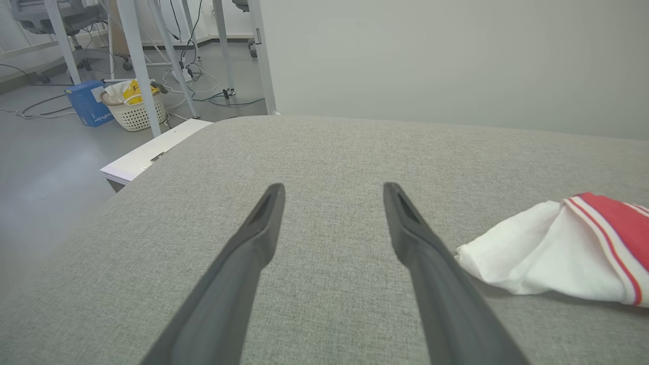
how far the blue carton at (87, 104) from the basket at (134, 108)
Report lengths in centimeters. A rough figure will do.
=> About 28 cm.
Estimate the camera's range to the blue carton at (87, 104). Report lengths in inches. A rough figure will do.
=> About 47 in.
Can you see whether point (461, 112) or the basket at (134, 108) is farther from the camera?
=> The basket at (134, 108).
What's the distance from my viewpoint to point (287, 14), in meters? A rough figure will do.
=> About 0.54 m.
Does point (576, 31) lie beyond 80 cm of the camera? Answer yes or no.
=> No.
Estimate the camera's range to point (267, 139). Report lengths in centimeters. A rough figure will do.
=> About 35 cm.
